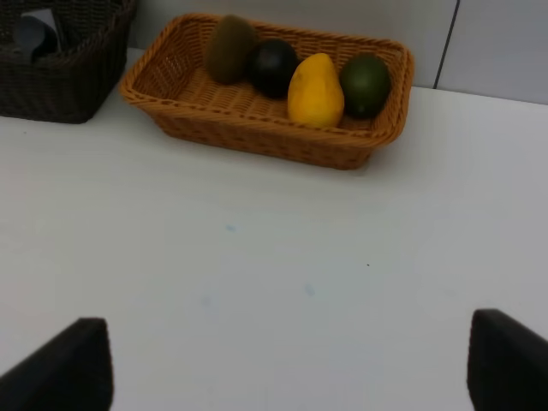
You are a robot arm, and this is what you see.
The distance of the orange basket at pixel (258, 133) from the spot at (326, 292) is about 184 mm.
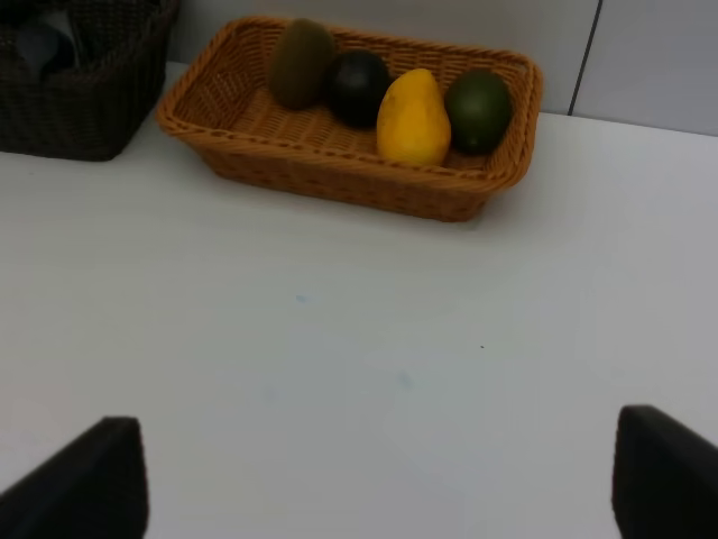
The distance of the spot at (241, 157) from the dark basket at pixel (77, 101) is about 136 mm.
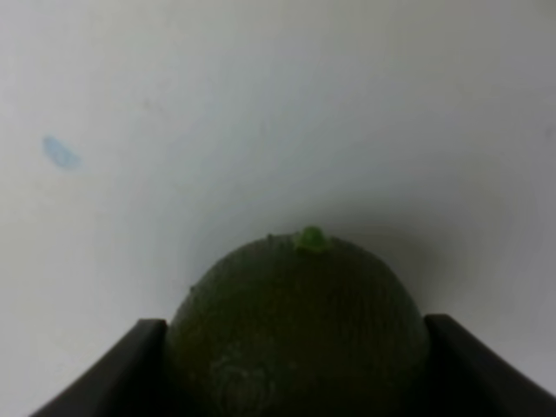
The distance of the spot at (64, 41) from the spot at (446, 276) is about 121 mm.
